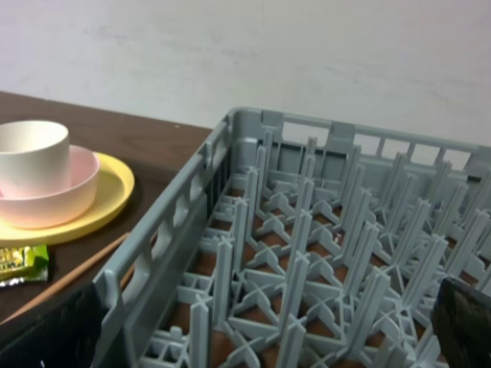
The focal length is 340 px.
For 'the gripper does not have the white cup on its ___ side' to be inaccurate in the camera view, which word goes in the blank, left or right?

left

To centre the white cup in a zoomed-in view, which direction should the view window pan, right or left?

left

If the image were mistakenly rotated 180 degrees, which side of centre would the pale pink bowl at column 49, row 210 land on, left or right?

right

